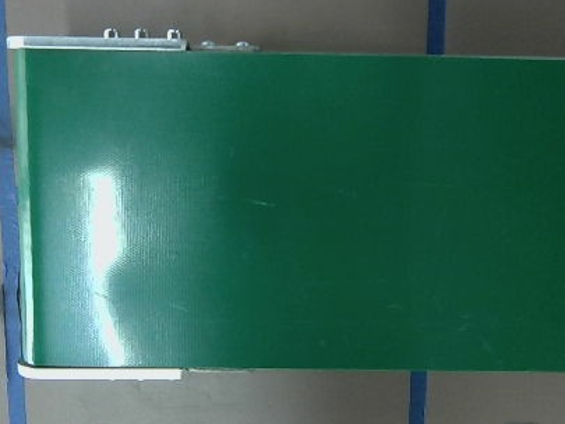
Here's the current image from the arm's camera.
**Question:** the depth at the point at (289, 80)? (Unit: meters) A rough figure will do. Digits only.
**Answer:** 0.29

**Question:** Which object, the point at (71, 24) or the point at (205, 74), has more distance to the camera?
**Answer:** point at (71, 24)

**Question:** how far away is the point at (515, 34) from the point at (71, 24)
(Unit: meters) A rough figure will do. Digits only.
**Answer:** 0.25

**Question:** Which has the larger depth value, the point at (282, 261) or the point at (239, 27)?
**Answer:** point at (239, 27)

**Question:** depth of the point at (515, 34)
(Unit: meters) A rough figure will do. Digits only.
**Answer:** 0.37

**Question:** Estimate how far from the lens the point at (88, 381) is. (Unit: meters) A rough figure will do. Digits only.
**Answer:** 0.38

